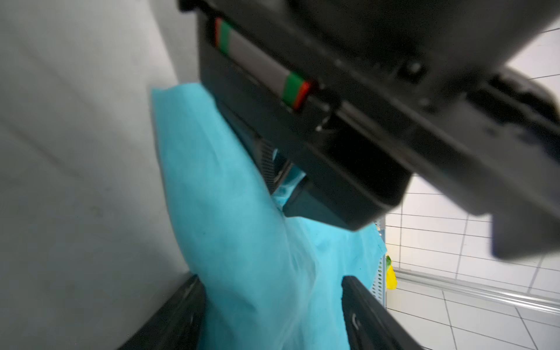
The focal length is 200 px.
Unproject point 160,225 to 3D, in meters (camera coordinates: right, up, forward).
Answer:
(-0.045, -0.018, 0.077)

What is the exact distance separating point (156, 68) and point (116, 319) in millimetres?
84

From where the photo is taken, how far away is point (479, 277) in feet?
2.017

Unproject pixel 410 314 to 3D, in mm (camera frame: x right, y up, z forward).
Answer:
(463, -441, 662)

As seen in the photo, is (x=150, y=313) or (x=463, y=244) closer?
(x=150, y=313)

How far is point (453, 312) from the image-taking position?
0.652m

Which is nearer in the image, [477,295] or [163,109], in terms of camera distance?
[163,109]

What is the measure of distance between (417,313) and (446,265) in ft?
0.592

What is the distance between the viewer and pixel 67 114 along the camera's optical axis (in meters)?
0.054

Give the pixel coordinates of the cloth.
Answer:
(243, 227)

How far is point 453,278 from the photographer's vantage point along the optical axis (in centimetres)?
65.8

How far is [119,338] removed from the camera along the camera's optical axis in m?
0.066

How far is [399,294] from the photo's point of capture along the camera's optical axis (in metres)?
0.718

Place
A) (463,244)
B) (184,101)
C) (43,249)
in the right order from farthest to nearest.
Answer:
(463,244) → (184,101) → (43,249)

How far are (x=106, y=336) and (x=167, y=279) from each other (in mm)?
22

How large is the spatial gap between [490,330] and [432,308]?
0.468 feet

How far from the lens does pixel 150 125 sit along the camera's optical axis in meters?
0.074

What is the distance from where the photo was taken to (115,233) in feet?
0.211
